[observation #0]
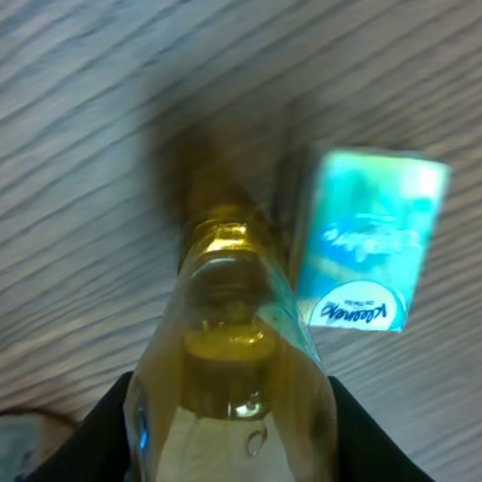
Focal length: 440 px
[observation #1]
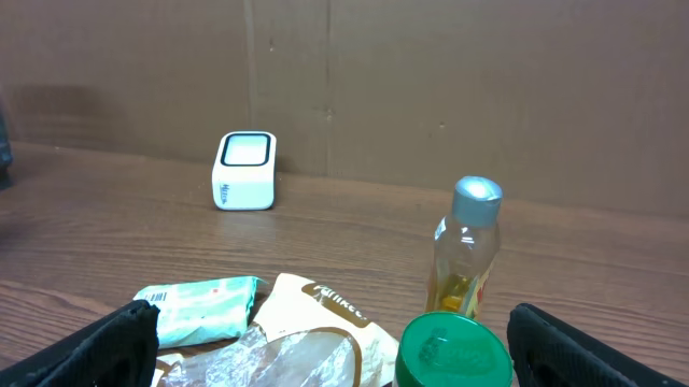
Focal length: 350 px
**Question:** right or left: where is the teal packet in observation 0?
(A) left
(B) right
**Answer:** (B)

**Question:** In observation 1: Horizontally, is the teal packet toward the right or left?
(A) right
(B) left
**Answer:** (B)

